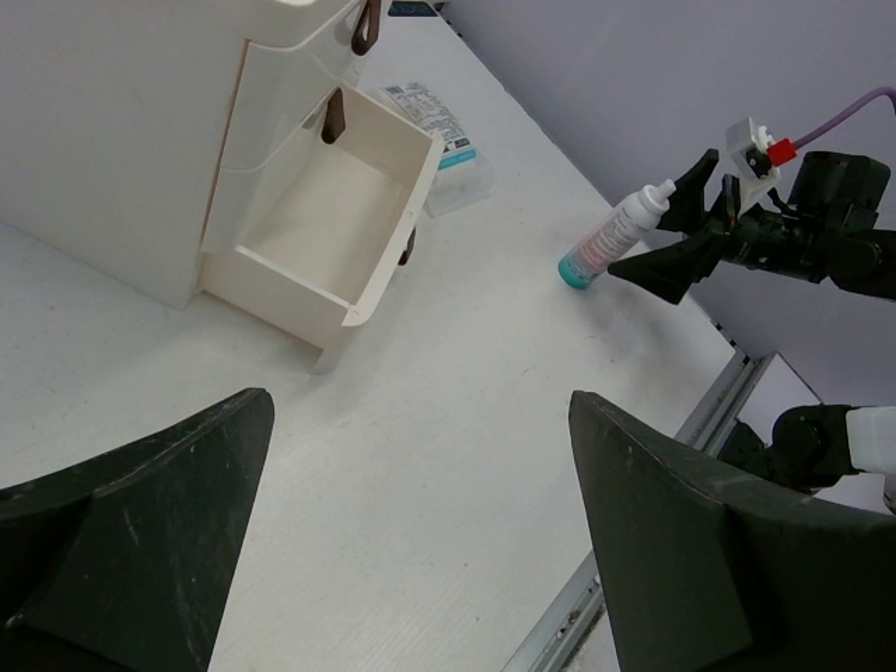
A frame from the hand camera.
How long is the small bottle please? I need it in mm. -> 156mm
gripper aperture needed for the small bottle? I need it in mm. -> 42mm
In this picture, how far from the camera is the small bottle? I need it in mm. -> 561mm
